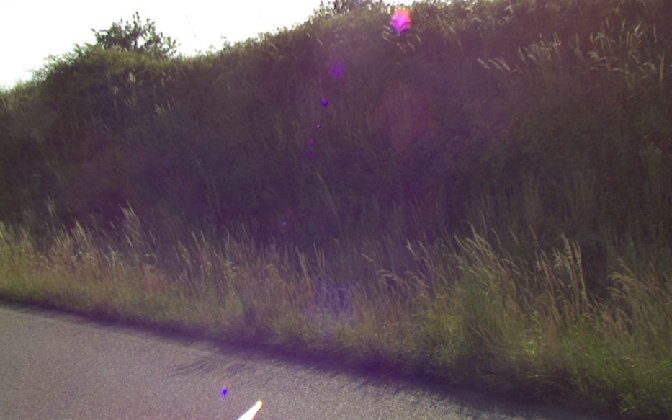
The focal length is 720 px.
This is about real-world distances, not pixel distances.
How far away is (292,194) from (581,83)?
5231 millimetres

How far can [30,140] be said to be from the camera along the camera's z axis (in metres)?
22.2

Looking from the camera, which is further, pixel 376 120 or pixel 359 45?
pixel 359 45

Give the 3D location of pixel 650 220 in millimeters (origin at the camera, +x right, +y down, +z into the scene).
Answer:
(3800, 115, 9027)

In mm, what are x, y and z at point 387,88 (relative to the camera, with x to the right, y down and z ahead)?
(1033, -2365, 14444)

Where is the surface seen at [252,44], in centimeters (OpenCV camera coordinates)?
(-244, -469, 2064)

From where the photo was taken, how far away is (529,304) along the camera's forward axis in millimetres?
8346

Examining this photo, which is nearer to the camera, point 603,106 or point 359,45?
point 603,106

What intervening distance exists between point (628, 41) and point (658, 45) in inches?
23.7

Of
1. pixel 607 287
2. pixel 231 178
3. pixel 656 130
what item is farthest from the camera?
pixel 231 178

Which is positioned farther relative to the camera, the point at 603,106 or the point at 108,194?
the point at 108,194

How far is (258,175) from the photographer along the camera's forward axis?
13.8 meters

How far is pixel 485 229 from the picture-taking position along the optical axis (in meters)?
10.0

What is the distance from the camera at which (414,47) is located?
14380mm

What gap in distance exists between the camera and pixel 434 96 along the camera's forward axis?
43.0 ft

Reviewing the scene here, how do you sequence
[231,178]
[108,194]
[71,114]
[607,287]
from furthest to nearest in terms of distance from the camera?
1. [71,114]
2. [108,194]
3. [231,178]
4. [607,287]

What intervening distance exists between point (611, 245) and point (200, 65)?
14.5 metres

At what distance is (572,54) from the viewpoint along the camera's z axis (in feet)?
41.0

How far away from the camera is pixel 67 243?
14072 mm

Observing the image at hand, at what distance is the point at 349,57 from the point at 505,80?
14.2 ft

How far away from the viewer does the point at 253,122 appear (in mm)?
16724

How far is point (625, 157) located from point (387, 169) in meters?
4.00

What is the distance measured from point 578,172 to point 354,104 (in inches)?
219
